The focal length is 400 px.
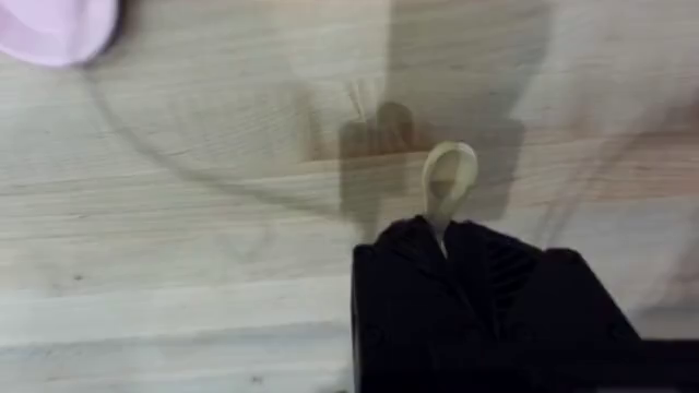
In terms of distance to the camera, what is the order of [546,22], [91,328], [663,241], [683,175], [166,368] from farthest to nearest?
[166,368]
[91,328]
[663,241]
[683,175]
[546,22]

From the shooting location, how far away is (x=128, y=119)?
22.4cm

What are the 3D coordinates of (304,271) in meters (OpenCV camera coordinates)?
(-0.030, 0.050, 0.283)

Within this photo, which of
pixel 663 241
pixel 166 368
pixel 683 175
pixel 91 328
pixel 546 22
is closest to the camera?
pixel 546 22

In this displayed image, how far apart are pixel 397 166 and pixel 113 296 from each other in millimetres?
227

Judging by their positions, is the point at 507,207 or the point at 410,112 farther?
the point at 507,207

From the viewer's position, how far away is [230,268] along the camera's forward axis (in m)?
0.280

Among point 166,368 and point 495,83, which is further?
point 166,368

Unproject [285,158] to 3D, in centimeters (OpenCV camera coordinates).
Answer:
(-3.6, -2.5, 23.8)

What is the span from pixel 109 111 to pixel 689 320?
438mm

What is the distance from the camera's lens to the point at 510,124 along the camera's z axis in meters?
0.229

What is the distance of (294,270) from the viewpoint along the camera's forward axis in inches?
11.10

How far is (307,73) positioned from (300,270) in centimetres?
13.7

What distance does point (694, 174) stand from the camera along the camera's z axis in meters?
0.248

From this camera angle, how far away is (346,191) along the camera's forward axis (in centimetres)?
25.0

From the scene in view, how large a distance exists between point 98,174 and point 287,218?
0.117 m

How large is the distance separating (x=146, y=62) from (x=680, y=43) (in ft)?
0.914

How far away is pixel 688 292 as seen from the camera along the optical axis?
299 millimetres

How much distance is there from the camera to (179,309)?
0.981ft

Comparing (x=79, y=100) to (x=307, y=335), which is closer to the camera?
(x=79, y=100)

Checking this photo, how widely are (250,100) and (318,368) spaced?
0.230m

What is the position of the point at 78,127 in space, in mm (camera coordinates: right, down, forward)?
(-152, -42, 226)

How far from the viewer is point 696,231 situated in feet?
0.889
